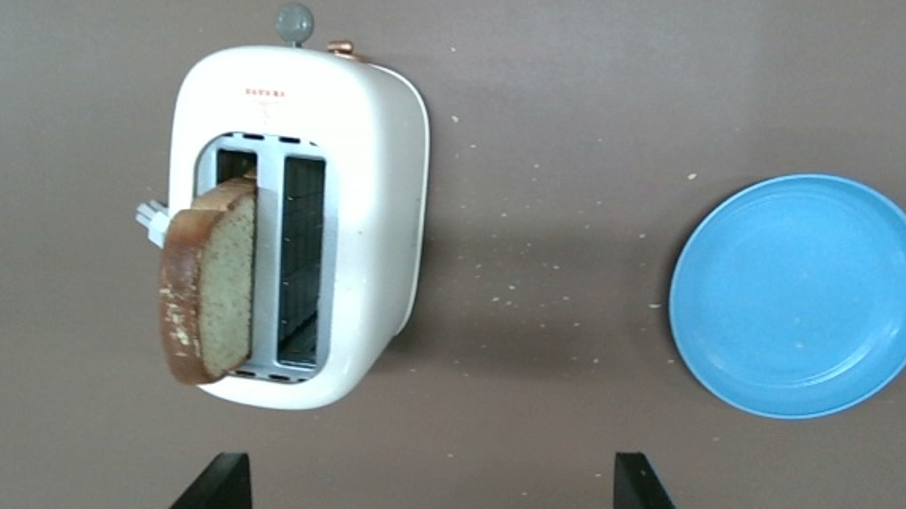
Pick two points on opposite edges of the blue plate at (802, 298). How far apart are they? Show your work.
Real span ≈ 19.8 cm
Edges: (802, 175), (802, 417)
Span in the image = 417 - 175 = 242 px
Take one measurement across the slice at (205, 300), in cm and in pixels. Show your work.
Real span ≈ 10.3 cm
Edges: (202, 383), (210, 190)
Span in the image = √((210 - 202)² + (383 - 190)²) = 193 px
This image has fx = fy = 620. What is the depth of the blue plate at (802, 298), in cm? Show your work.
Depth = focal length × real span / span in the image = 620 × 19.8 / 242 = 50.7 cm
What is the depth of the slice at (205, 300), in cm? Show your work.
Depth = focal length × real span / span in the image = 620 × 10.3 / 193 = 33.1 cm
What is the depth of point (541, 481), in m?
0.548
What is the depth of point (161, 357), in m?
0.559
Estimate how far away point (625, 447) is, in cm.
53.6
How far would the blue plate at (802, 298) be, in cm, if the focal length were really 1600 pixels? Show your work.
Depth = focal length × real span / span in the image = 1600 × 19.8 / 242 = 130.9 cm
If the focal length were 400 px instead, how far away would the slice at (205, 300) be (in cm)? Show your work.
Depth = focal length × real span / span in the image = 400 × 10.3 / 193 = 21.3 cm
